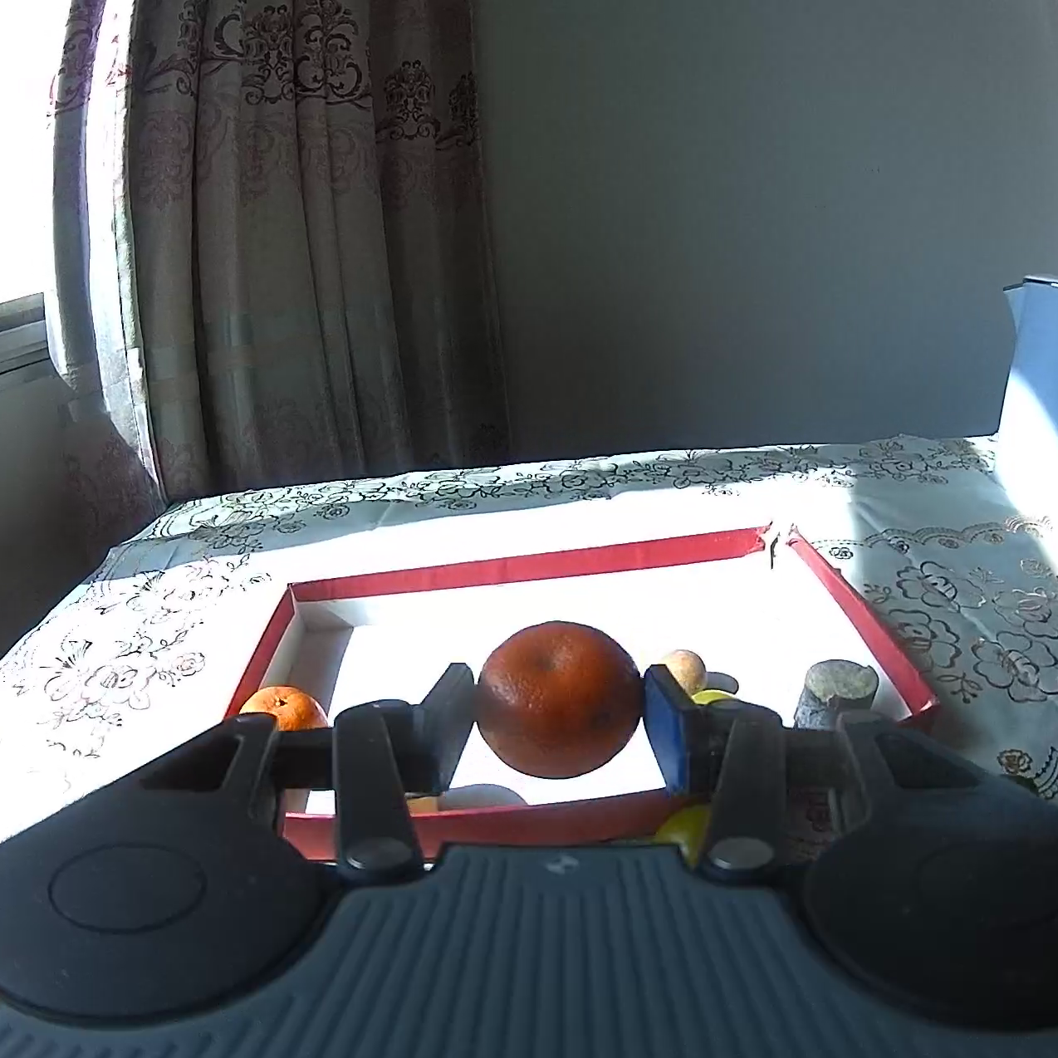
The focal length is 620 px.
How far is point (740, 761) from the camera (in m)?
0.082
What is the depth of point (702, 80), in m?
1.014
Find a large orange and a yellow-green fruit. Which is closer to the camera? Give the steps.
Large orange: pixel (557, 691), depth ≈ 13.1 cm
Yellow-green fruit: pixel (686, 826), depth ≈ 19.1 cm
Compare the depths: 13.1 < 19.1
Closer: large orange
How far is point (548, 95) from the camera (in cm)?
108.5
